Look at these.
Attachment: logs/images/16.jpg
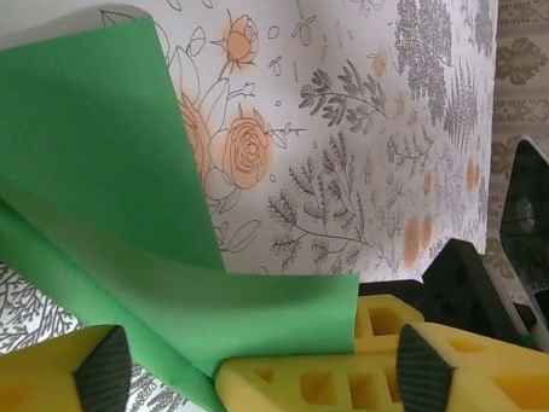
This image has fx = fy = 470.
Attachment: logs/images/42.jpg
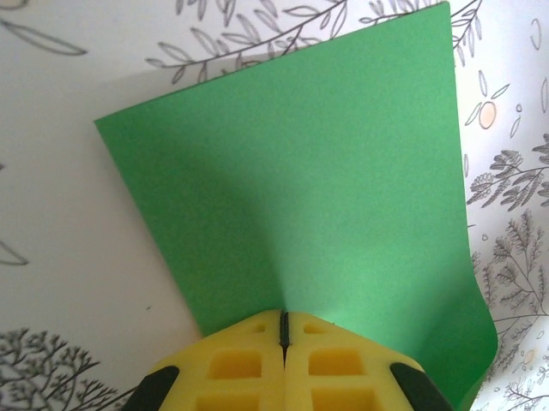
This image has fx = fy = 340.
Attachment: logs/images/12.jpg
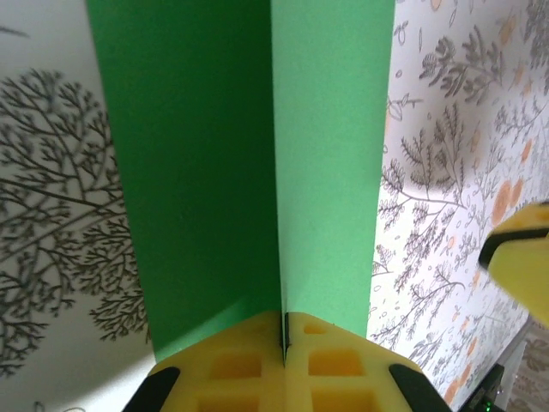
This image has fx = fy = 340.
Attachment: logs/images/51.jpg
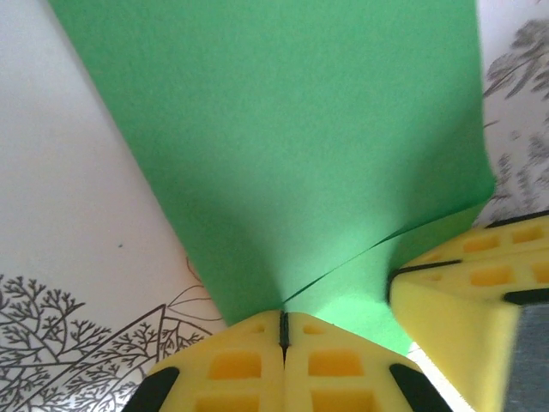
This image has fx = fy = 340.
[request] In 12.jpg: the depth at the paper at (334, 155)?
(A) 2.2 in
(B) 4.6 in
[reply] (B)
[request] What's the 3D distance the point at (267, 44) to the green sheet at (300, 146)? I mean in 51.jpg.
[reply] 1.0 in
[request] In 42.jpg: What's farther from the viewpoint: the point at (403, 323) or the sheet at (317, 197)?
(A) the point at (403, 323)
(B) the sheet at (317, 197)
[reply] (A)
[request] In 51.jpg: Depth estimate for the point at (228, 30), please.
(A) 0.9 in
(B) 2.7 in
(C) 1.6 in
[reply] (B)
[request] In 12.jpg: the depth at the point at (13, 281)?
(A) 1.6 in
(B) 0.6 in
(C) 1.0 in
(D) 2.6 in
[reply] (D)
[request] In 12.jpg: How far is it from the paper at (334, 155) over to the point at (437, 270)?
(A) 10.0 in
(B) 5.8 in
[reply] (B)
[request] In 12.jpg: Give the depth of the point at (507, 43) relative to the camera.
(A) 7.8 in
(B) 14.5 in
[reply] (A)
